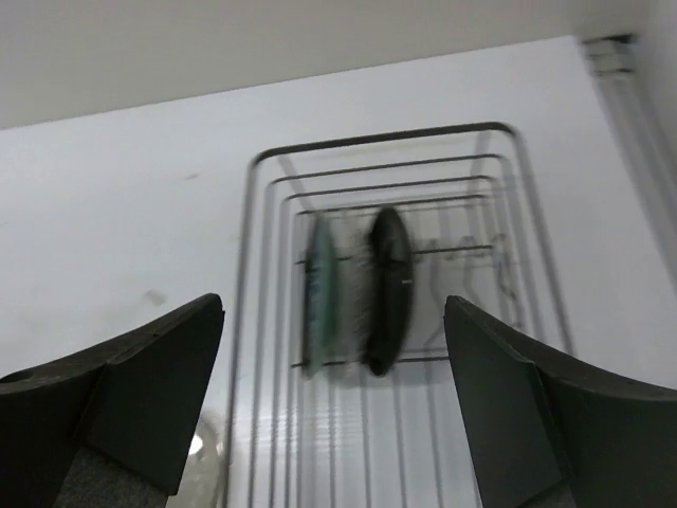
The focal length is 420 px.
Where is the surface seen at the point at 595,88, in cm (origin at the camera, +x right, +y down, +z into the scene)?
(30.5, -20.1, 50.8)

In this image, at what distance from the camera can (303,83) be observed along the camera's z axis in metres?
0.581

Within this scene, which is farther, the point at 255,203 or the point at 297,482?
the point at 255,203

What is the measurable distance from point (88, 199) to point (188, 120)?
0.174 meters

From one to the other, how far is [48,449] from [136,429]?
0.028m

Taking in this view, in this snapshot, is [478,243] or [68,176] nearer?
[478,243]

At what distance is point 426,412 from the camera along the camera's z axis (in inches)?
15.23

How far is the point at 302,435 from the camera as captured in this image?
1.305 feet

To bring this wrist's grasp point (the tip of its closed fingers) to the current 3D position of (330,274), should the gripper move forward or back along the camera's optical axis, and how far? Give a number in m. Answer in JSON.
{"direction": "forward", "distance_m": 0.171}

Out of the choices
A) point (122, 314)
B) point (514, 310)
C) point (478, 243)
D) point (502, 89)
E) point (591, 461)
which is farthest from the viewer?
point (502, 89)

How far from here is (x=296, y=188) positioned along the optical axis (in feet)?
1.680

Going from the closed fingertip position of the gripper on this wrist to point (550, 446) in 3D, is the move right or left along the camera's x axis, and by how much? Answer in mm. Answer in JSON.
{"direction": "right", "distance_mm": 40}

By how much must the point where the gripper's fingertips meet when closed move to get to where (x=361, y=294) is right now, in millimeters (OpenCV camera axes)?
(16, 14, 170)

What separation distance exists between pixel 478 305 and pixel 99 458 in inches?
15.19

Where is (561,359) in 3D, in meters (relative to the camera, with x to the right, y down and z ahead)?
(0.046, 0.023, 0.088)

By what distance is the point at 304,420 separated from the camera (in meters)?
0.403

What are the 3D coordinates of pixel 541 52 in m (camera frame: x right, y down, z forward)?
(0.251, -0.258, 0.535)

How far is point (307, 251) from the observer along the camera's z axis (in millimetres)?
465

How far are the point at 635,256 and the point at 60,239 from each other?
680mm

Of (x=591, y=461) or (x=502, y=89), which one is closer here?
(x=591, y=461)

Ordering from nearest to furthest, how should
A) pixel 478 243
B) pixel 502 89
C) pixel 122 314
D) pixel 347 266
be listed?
1. pixel 347 266
2. pixel 478 243
3. pixel 122 314
4. pixel 502 89

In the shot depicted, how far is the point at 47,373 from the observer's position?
78mm

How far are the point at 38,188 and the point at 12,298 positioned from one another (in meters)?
0.164

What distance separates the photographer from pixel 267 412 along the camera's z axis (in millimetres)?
412

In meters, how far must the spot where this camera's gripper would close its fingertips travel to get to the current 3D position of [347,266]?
0.179

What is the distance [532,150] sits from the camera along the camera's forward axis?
18.93 inches

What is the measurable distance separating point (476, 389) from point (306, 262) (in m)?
0.359
